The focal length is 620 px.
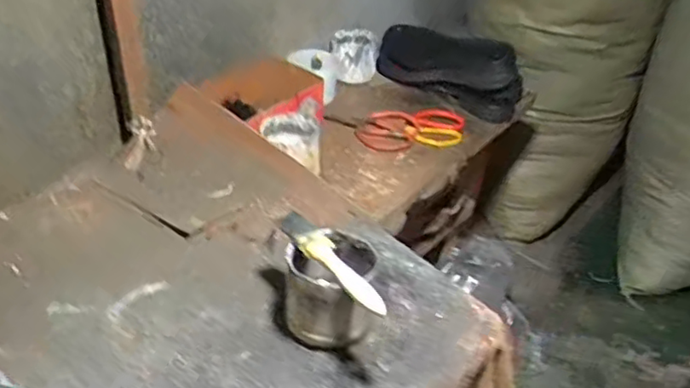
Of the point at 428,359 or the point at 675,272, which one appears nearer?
the point at 428,359

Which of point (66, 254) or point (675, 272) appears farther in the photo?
point (675, 272)

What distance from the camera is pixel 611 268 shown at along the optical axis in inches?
65.01

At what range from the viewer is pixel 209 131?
876mm

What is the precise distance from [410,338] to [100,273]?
1.179 ft

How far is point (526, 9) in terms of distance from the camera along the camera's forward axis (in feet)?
4.434

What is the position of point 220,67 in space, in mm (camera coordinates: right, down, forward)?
(-216, -219, 1071)

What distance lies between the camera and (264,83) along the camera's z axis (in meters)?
1.107

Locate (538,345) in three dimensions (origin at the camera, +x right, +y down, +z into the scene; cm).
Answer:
(42.6, 33.2, 136.0)

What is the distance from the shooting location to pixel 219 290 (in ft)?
2.271

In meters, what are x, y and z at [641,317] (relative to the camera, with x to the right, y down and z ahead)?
(0.729, 0.304, 1.519)

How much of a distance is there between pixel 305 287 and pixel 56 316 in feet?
0.895

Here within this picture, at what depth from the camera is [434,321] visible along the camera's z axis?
673mm

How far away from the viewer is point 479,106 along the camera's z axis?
1200mm

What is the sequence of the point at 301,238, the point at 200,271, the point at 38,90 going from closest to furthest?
the point at 301,238 < the point at 200,271 < the point at 38,90

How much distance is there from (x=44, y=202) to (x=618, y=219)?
1.357m

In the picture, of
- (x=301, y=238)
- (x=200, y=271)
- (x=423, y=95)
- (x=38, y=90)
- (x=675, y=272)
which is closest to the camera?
(x=301, y=238)

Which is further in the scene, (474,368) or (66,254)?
(66,254)

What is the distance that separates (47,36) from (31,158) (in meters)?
0.158

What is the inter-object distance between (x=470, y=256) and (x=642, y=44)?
0.618 metres

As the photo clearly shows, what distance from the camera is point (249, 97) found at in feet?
3.649

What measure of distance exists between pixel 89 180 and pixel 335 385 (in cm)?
46.9

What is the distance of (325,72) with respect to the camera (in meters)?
1.157
